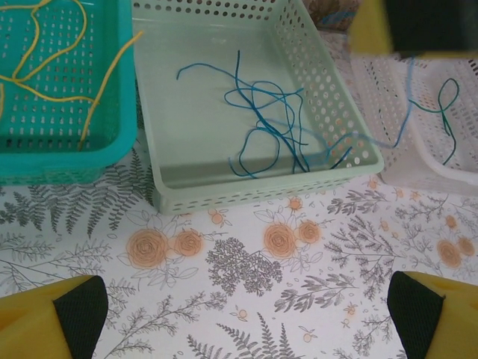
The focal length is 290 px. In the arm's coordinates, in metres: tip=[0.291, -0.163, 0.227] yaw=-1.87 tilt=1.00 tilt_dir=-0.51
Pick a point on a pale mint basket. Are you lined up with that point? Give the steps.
Pale mint basket: at (195, 130)
Spot straight below the gripper: (175, 325)
Offset right in the picture ≈ 0.002 m
Offset up in the picture ≈ 0.221 m
Picture right, in the arm's axes = (cos(yaw), sin(yaw)) = (cos(-1.87), sin(-1.87)) = (-0.295, -0.956)
Picture up, in the arm's axes = (-sin(yaw), cos(yaw)) = (0.956, -0.295)
Move = offset right × picture right + offset up × picture up = 0.002 × (-0.295, -0.956) + 0.221 × (0.956, -0.295) = (0.211, -0.067) m
Target = tip + move = (0.291, -0.163) + (0.211, -0.067) = (0.502, -0.230) m
Length of the move = √(0.211² + (-0.067)²) = 0.221 m
Lined up (within 0.02 m)? 0.221 ≥ 0.02, so no
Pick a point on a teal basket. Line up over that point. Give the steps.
Teal basket: at (40, 130)
Spot straight below the gripper: (175, 325)
Offset right in the picture ≈ -0.163 m
Offset up in the picture ≈ 0.186 m
Picture right, in the arm's axes = (cos(yaw), sin(yaw)) = (cos(-1.87), sin(-1.87)) = (-0.295, -0.956)
Picture up, in the arm's axes = (-sin(yaw), cos(yaw)) = (0.956, -0.295)
Move = offset right × picture right + offset up × picture up = -0.163 × (-0.295, -0.956) + 0.186 × (0.956, -0.295) = (0.226, 0.101) m
Target = tip + move = (0.291, -0.163) + (0.226, 0.101) = (0.517, -0.062) m
Length of the move = √(0.226² + 0.101²) = 0.248 m
Lined up before moving (within 0.02 m)? 0.248 ≥ 0.02, so no
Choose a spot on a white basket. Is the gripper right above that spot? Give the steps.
White basket: at (414, 166)
Spot straight below the gripper: (175, 325)
Offset right in the picture ≈ 0.260 m
Offset up in the picture ≈ 0.171 m
Picture right, in the arm's axes = (cos(yaw), sin(yaw)) = (cos(-1.87), sin(-1.87)) = (-0.295, -0.956)
Picture up, in the arm's axes = (-sin(yaw), cos(yaw)) = (0.956, -0.295)
Move = offset right × picture right + offset up × picture up = 0.260 × (-0.295, -0.956) + 0.171 × (0.956, -0.295) = (0.087, -0.299) m
Target = tip + move = (0.291, -0.163) + (0.087, -0.299) = (0.378, -0.462) m
Length of the move = √(0.087² + (-0.299)²) = 0.311 m
Lined up (within 0.02 m)? 0.311 ≥ 0.02, so no
